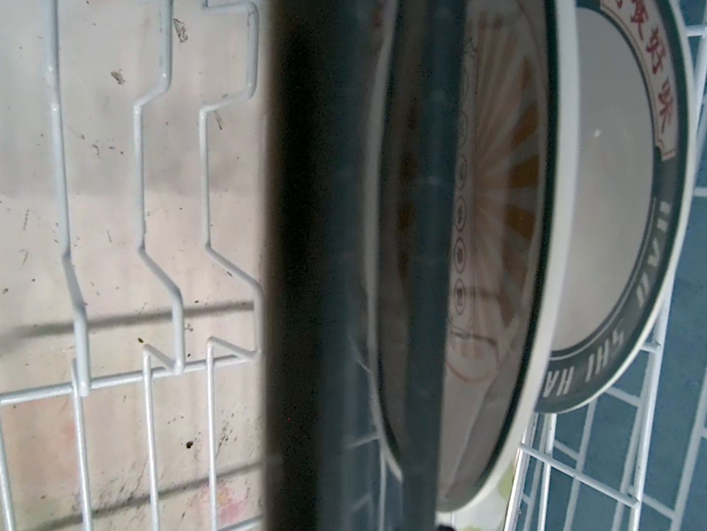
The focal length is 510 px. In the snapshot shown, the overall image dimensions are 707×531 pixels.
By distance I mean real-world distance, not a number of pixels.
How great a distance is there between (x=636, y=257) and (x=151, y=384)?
20.7cm

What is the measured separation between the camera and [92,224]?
0.218m

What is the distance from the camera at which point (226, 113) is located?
0.236 metres

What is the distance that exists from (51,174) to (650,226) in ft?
0.717

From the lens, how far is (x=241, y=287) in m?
0.255

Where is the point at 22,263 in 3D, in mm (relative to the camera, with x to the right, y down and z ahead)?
(-132, -1, 208)

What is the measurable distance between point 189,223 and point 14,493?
0.423 feet

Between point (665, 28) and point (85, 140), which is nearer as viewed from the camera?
point (665, 28)

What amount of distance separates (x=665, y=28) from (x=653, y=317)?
0.254ft

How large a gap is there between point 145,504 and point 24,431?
65 millimetres

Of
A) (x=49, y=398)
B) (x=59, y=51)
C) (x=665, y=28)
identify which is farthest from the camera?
(x=49, y=398)

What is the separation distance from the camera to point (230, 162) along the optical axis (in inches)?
9.49

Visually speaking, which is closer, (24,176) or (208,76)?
(24,176)

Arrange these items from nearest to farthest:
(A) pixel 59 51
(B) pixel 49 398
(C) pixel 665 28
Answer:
(C) pixel 665 28
(A) pixel 59 51
(B) pixel 49 398

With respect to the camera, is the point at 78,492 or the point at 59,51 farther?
the point at 78,492

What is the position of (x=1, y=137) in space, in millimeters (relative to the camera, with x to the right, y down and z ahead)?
(-133, -45, 197)

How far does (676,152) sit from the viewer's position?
0.466 ft

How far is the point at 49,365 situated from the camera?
219mm

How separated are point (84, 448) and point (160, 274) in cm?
7.7

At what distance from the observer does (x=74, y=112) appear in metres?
0.208

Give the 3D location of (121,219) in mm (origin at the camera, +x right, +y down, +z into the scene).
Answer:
(-100, -18, 223)

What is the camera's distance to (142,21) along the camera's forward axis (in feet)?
0.698

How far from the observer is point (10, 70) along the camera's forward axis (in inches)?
7.66
